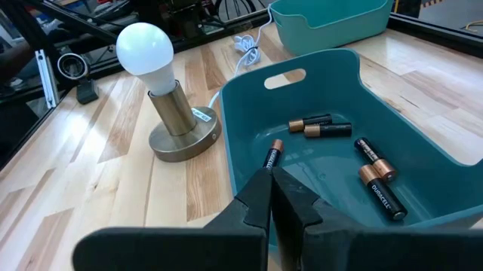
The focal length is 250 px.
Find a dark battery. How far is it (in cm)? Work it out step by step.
Position in the image: (393, 208)
Opposite edges: (361, 167), (401, 219)
Apparent span = sqrt((401 - 361)**2 + (219 - 167)**2) = 66 px
True span ~ 5.0 cm
Distance from the camera = focal length * true span / apparent span = 250 * 5.0 / 66 = 18.9 cm
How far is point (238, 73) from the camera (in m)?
0.462
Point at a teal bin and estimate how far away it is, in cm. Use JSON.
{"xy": [312, 31], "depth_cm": 40.0}
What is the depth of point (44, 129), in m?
0.485
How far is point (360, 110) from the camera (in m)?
0.252
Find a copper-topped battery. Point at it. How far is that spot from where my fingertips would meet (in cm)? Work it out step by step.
Where the fingertips would meet: at (268, 177), depth ~ 10.9 cm
Copper-topped battery: at (297, 124), depth ~ 28.4 cm
Ahead = object depth - fingertip depth = 28.4 - 10.9 = 17.5 cm
Right of the fingertips ~ 5.1 cm
Down from the fingertips ~ -3.2 cm
Total distance = sqrt(ahead**2 + right**2 + down**2) = sqrt(17.5**2 + 5.1**2 + (-3.2)**2) = 18.5 cm
